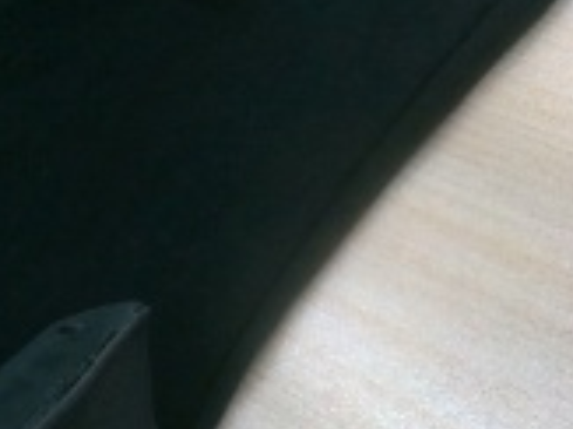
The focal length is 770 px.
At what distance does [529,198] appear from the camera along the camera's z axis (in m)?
0.130

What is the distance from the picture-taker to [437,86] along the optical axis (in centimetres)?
14.4

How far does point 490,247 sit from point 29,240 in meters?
0.079

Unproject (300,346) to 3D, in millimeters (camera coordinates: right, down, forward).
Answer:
(2, 21, 121)

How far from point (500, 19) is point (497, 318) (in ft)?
0.210

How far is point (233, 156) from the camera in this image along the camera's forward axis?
142mm

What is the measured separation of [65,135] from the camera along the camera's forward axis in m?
0.150

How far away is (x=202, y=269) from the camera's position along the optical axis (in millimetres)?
130

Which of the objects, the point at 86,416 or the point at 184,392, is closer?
the point at 86,416

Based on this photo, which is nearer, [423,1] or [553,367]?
[553,367]

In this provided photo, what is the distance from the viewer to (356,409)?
11.4 centimetres

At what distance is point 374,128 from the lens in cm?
14.1

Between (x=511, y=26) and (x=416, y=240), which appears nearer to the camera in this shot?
(x=416, y=240)

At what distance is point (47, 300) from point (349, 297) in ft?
0.156

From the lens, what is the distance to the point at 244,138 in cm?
14.4

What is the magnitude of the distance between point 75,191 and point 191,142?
0.88 inches

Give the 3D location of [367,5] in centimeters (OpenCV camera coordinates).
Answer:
(1.7, -4.1, 15.6)

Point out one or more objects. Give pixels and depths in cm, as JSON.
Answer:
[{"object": "hem", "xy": [367, 202], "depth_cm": 13.4}]
